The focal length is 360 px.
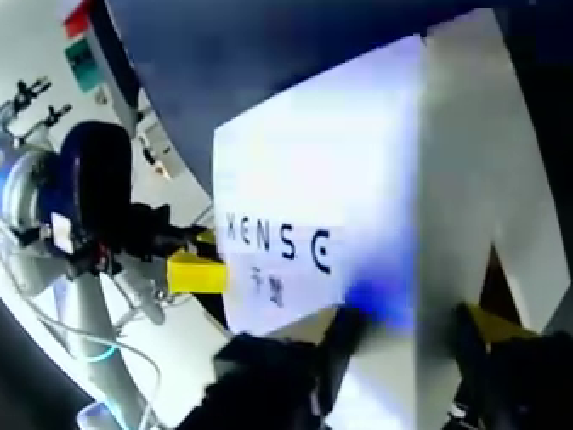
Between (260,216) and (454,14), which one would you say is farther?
(260,216)

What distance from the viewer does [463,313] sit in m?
0.097

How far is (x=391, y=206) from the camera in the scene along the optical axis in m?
0.093

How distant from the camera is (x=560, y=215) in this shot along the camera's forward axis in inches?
4.66

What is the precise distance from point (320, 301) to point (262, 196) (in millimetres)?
65

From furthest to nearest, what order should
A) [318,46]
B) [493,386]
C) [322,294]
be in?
[318,46] > [322,294] > [493,386]

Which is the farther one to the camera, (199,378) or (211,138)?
(199,378)

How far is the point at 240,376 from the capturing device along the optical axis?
3.03 inches

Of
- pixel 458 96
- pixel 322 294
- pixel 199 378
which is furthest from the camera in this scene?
pixel 199 378

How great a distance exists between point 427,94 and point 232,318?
0.681 ft

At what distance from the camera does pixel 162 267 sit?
0.784ft

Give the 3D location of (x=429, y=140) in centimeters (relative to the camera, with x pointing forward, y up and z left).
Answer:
(8.4, 1.9, -3.6)

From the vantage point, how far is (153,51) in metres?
0.467

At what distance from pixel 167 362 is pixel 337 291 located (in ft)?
11.502

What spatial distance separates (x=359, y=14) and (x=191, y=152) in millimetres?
536

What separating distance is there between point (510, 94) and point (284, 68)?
0.153 metres

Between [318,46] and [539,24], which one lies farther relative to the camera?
[318,46]

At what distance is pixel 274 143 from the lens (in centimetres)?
16.1

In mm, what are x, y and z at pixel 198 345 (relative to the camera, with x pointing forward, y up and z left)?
(3271, -1261, 928)

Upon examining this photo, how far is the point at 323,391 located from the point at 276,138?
0.360 ft

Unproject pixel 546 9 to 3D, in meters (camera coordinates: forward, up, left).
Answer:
(0.073, 0.063, -0.076)

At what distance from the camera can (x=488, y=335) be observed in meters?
0.077

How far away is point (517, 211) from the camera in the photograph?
0.341 feet
